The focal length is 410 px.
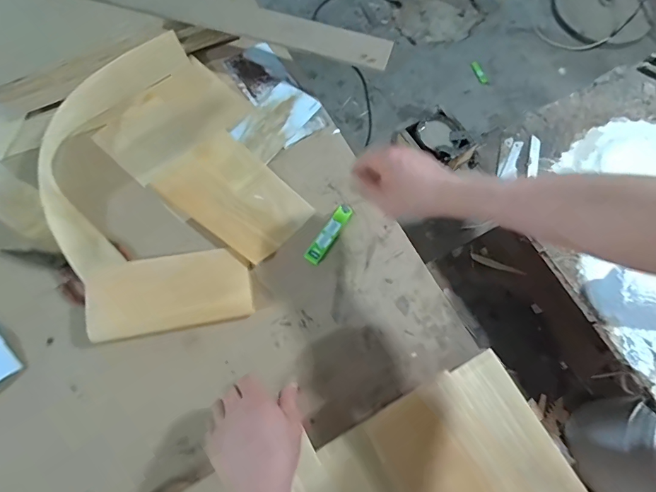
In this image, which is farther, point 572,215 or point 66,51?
point 66,51

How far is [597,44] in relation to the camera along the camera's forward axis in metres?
1.82

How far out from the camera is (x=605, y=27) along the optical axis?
1.82 meters

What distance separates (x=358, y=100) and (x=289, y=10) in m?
0.78

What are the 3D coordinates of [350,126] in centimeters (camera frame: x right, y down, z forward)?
(9.6, -50.7, 173.8)

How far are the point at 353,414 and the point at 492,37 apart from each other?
185.9 cm

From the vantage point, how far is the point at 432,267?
0.88 meters

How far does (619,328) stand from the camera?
66.6 cm

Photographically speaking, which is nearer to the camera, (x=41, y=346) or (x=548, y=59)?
(x=41, y=346)

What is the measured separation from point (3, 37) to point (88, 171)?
238 millimetres

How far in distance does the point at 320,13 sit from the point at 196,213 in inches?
66.60

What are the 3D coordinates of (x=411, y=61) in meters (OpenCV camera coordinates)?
(0.366, -0.806, 1.774)

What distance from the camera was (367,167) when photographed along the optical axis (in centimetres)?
53.5

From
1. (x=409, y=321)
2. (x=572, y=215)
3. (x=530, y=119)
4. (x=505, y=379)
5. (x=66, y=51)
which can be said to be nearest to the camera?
(x=572, y=215)

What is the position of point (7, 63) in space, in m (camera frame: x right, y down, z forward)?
(-0.527, -0.301, 0.683)

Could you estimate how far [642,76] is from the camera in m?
0.84

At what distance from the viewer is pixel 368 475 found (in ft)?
1.65

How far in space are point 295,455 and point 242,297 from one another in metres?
0.25

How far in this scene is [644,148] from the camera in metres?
0.78

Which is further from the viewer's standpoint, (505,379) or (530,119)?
(530,119)

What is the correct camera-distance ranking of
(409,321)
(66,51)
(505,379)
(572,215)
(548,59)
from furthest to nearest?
(548,59) → (66,51) → (409,321) → (505,379) → (572,215)

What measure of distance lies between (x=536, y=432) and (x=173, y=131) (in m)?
0.74

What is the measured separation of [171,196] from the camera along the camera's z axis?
0.69 metres
